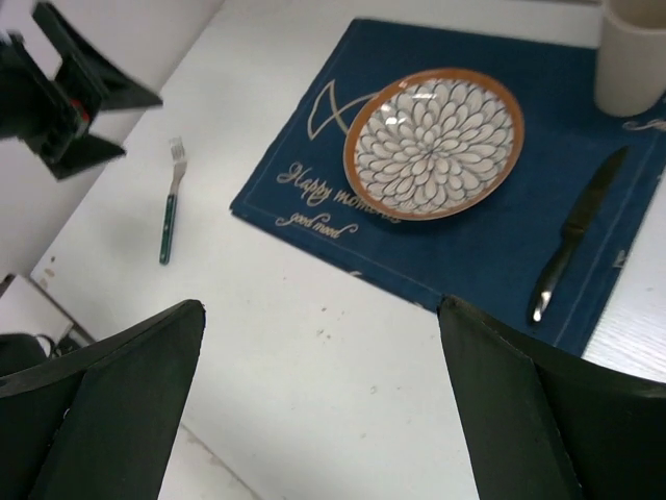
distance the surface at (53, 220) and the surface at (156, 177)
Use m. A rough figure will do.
About 0.23 metres, straight-line.

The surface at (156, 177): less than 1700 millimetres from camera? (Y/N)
Y.

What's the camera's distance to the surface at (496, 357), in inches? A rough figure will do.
4 inches.

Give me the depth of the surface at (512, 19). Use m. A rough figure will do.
Maybe 0.54 metres.

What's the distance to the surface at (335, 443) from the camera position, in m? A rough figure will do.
I'd say 0.43 metres.

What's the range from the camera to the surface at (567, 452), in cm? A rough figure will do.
It's 7 centimetres away.

